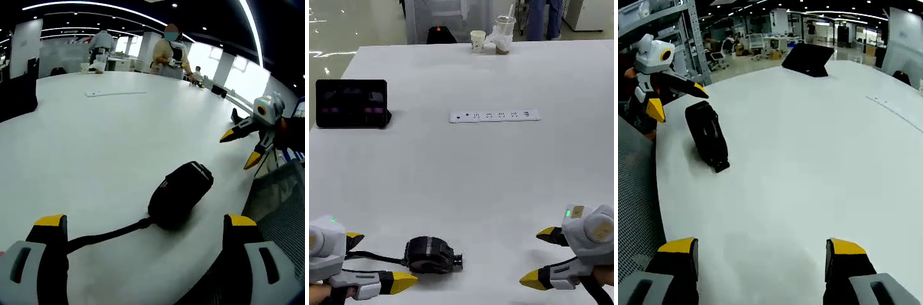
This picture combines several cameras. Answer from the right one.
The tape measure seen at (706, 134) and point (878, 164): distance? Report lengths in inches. 11.0
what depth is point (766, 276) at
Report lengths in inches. 5.0
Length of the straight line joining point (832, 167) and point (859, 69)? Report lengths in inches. 31.9
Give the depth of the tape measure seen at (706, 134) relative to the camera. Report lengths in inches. 8.9
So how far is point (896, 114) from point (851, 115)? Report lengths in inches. 6.9
